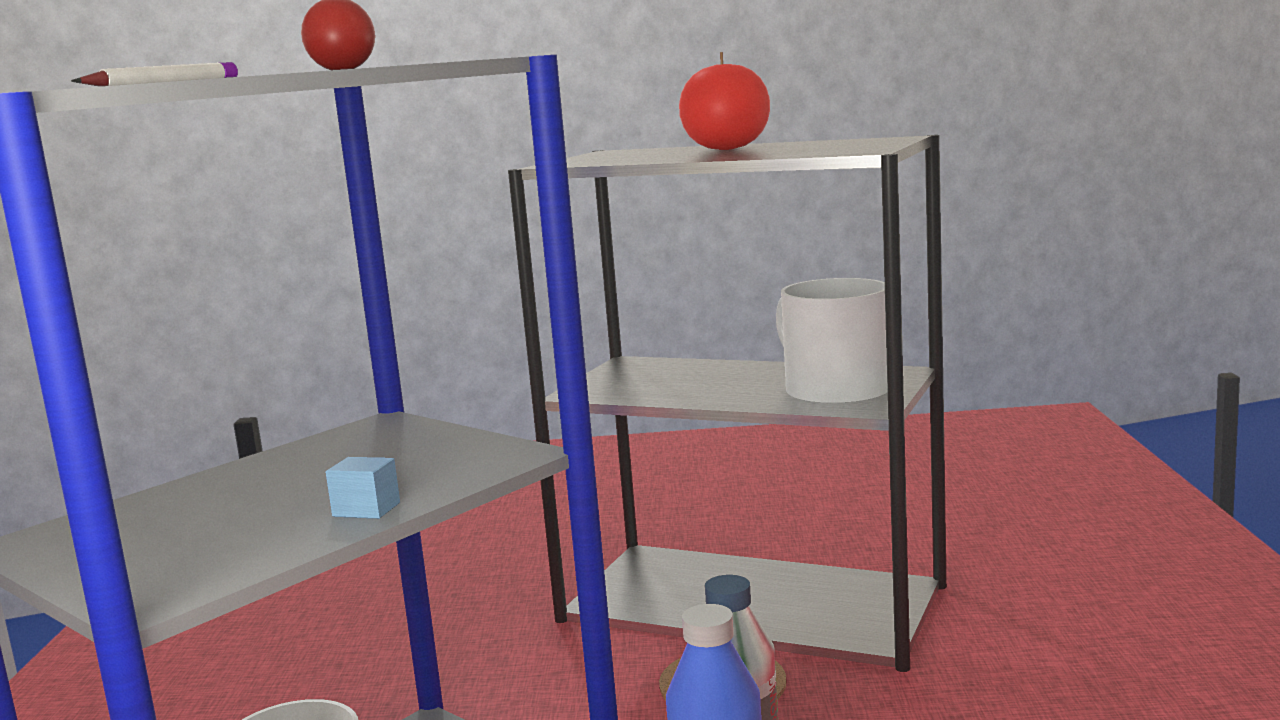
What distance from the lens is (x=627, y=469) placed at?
1209 mm

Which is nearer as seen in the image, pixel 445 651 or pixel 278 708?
pixel 278 708

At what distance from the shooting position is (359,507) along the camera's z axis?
0.672 meters

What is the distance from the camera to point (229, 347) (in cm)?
334.0

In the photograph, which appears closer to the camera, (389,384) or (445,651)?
(389,384)

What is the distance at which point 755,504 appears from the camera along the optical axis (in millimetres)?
1341

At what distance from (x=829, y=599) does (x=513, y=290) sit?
253.7 cm

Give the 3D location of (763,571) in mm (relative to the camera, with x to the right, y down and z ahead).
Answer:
(119, 204, 1146)

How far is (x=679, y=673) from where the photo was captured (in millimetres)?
707

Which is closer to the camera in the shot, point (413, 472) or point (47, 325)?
point (47, 325)

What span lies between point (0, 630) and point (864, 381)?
1906 mm

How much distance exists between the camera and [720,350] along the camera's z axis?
373.5 cm

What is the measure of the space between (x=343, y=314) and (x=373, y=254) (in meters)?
2.633

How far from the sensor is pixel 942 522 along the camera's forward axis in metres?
1.083

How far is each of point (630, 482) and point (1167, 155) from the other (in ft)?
11.223

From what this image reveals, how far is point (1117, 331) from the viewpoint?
4111 mm

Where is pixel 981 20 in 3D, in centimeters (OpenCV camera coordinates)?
(107.1, -106.5, 372.6)

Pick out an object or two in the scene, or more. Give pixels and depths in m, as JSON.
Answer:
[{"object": "ball", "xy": [338, 34], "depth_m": 0.687}, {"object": "mug", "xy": [834, 339], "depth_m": 0.959}]
